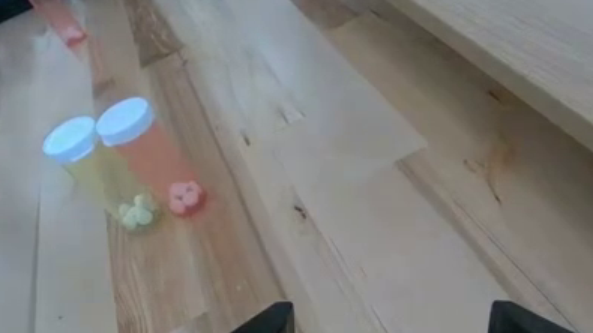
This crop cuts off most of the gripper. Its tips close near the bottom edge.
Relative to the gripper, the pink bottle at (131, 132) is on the left.
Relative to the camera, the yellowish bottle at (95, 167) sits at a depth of 236 millimeters.
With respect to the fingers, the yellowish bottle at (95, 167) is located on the left.
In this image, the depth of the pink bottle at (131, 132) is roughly 220 millimeters.
